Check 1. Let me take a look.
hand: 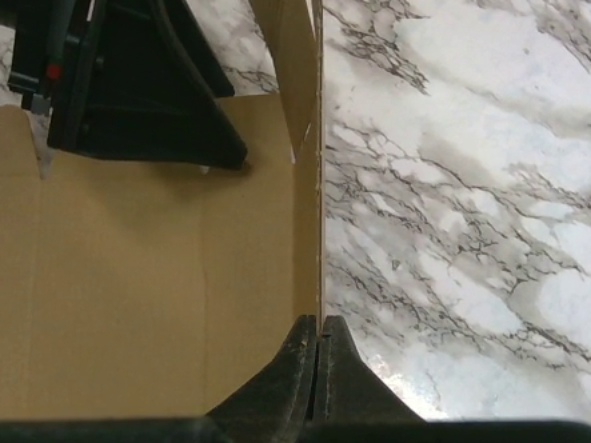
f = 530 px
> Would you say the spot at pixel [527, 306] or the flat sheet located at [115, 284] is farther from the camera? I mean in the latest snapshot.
spot at pixel [527, 306]
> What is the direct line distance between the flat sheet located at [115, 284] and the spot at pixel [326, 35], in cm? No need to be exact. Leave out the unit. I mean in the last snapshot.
21
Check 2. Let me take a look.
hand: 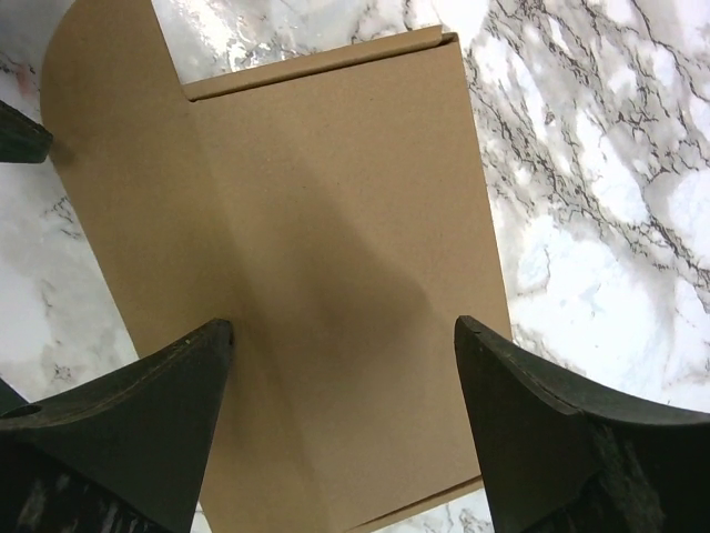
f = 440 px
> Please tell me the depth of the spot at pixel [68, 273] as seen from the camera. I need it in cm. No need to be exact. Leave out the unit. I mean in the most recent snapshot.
18
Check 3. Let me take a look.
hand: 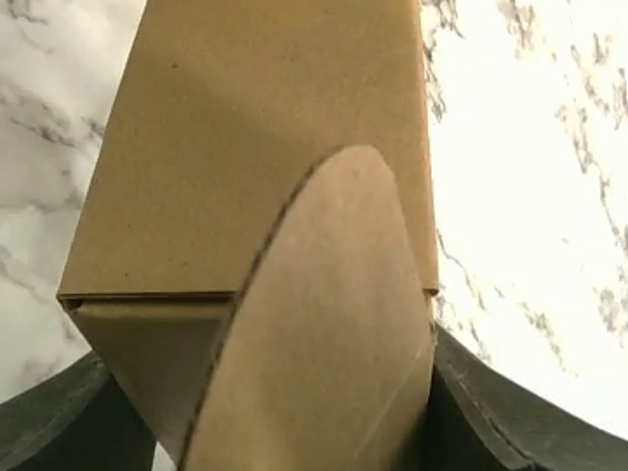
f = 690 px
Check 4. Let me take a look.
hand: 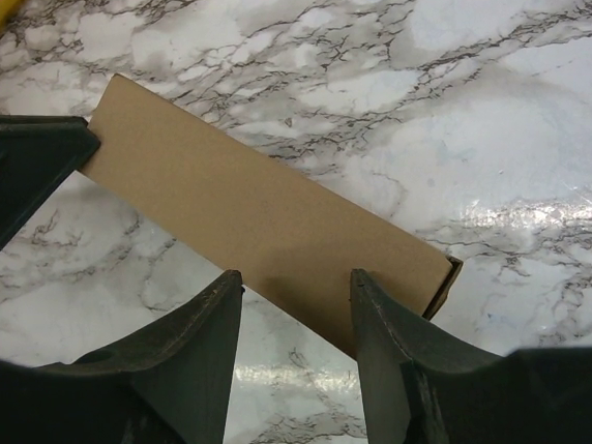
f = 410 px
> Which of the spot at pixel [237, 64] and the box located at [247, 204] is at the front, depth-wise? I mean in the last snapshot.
box located at [247, 204]
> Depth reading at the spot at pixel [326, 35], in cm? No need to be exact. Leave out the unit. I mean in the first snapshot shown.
35
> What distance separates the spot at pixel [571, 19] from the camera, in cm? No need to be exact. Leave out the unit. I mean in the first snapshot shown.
37
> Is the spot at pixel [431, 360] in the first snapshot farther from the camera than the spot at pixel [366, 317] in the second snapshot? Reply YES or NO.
YES.
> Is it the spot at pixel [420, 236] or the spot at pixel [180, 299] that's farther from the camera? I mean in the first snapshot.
spot at pixel [420, 236]
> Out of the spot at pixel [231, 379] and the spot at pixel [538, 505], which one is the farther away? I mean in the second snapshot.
spot at pixel [231, 379]
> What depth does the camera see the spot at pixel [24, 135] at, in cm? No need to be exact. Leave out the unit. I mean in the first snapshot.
31
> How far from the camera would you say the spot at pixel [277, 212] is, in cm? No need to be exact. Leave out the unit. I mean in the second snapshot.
15
